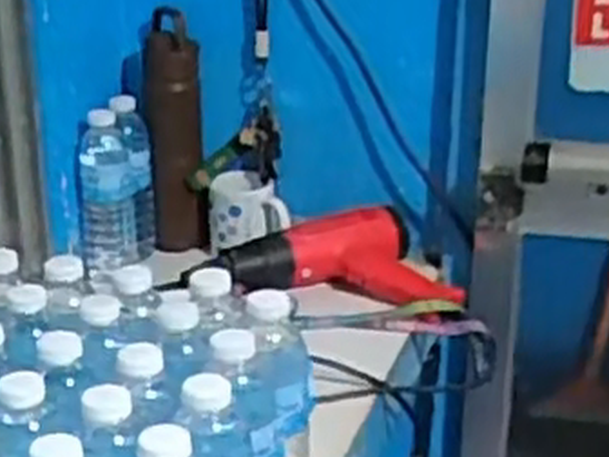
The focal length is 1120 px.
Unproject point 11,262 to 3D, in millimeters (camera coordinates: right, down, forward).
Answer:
(-239, 26, 895)

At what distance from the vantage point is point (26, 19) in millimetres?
1244

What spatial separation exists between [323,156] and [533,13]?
11.81 inches

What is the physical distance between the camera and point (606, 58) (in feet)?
3.93

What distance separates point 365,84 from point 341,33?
6.6cm

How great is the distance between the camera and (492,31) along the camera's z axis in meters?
1.35

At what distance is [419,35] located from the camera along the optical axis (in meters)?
1.32

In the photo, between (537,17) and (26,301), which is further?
(537,17)

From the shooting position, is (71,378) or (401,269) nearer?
(71,378)

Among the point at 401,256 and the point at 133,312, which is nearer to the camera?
the point at 133,312

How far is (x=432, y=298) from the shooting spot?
1.23m

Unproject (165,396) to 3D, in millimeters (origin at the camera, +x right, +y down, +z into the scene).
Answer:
(-95, 116, 765)

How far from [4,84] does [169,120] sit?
0.21 m

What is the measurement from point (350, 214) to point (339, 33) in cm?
20.8

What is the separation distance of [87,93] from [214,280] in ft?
1.78

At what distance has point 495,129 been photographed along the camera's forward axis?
1433 mm

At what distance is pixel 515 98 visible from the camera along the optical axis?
1.41m

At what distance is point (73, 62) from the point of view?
1282 mm

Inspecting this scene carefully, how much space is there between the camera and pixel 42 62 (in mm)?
1270

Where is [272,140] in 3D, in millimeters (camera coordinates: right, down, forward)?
(-40, -102, 1335)

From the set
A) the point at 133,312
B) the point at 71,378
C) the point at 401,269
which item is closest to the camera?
the point at 71,378

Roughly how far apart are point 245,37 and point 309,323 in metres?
0.34

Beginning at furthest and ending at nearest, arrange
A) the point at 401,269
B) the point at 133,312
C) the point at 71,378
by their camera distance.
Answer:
the point at 401,269 → the point at 133,312 → the point at 71,378
